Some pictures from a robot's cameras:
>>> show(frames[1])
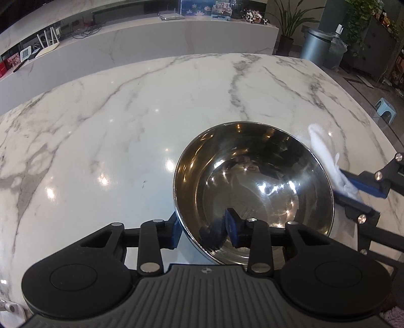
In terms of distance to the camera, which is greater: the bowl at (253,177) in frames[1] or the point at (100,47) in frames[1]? point at (100,47) in frames[1]
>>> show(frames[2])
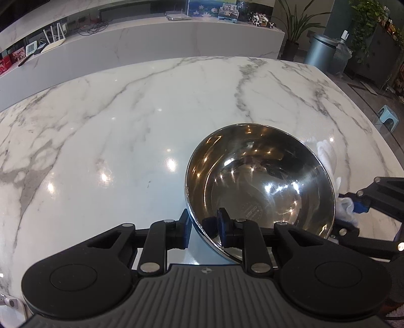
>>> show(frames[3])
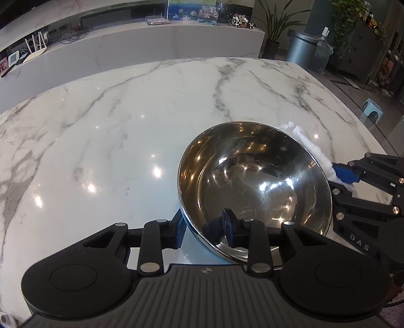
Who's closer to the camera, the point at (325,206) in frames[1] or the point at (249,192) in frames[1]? point at (325,206) in frames[1]
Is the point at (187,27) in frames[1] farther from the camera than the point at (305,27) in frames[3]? no
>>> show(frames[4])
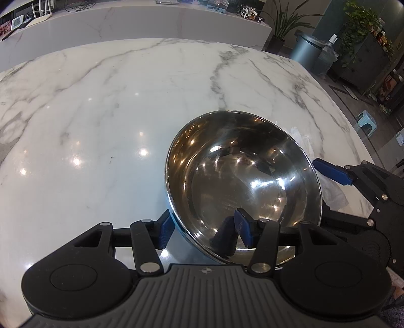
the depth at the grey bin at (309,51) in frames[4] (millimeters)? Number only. 1269
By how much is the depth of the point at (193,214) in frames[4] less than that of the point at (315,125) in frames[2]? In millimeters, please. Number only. 144
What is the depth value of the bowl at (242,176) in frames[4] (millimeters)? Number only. 190
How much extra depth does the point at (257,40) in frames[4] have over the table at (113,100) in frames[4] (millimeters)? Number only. 1043
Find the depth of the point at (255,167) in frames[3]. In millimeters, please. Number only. 186
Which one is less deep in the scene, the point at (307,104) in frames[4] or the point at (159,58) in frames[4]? point at (159,58) in frames[4]
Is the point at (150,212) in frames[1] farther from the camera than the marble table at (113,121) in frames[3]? no
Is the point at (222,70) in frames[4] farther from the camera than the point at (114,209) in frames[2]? yes
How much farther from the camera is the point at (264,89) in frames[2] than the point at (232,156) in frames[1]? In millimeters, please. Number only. 180
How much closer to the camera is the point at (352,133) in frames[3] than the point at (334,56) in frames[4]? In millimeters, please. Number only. 1075
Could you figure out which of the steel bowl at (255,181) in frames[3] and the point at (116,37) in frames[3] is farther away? point at (116,37) in frames[3]
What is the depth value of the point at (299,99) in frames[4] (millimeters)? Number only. 364
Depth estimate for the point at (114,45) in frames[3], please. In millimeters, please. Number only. 945
